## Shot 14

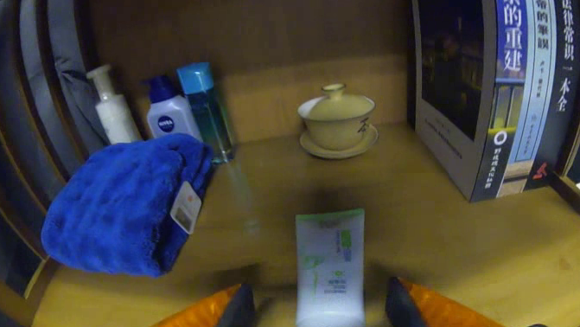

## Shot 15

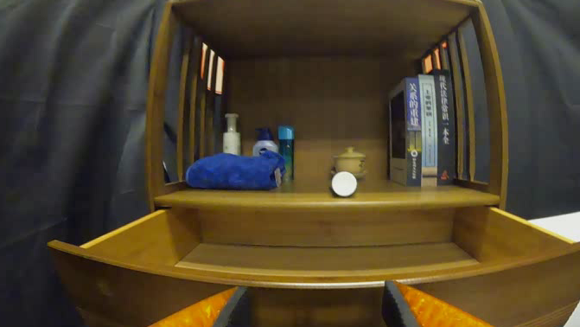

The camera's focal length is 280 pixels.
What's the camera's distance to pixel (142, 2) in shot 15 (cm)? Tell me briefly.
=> Pixel (142, 2) in shot 15 sits about 120.8 centimeters away.
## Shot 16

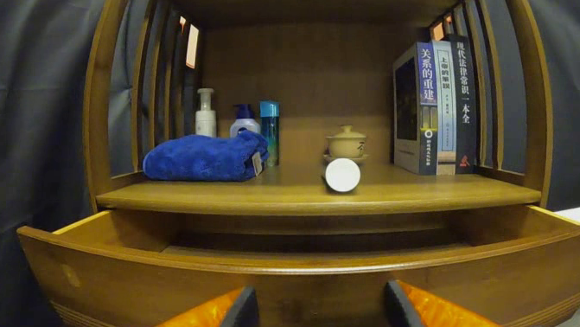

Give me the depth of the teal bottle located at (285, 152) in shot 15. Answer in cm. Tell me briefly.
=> 72.7 centimeters.
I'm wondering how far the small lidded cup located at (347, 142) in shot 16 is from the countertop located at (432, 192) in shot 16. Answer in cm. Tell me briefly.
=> Around 26.9 centimeters, point to point.
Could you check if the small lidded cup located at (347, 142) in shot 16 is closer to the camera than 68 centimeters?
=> Yes
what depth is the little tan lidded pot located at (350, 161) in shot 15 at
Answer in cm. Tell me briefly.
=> Roughly 66.0 centimeters from the viewpoint.
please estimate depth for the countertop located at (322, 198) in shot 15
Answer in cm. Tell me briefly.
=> 42.0 centimeters.
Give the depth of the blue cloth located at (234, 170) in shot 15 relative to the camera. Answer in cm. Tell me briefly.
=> 52.3 centimeters from the camera.
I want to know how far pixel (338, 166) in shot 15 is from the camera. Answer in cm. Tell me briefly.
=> Somewhere near 67.3 centimeters.
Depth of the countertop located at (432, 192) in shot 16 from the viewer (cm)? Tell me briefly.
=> Around 29.6 centimeters.
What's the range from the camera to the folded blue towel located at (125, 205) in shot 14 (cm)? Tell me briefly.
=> 23.4 centimeters.
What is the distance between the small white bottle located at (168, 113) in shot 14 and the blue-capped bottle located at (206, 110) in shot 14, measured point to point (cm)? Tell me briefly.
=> Roughly 5.2 centimeters.
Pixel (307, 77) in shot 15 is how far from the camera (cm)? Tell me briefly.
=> 76.1 centimeters from the camera.
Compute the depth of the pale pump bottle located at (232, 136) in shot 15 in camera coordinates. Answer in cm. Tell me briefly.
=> About 73.9 centimeters from the camera.
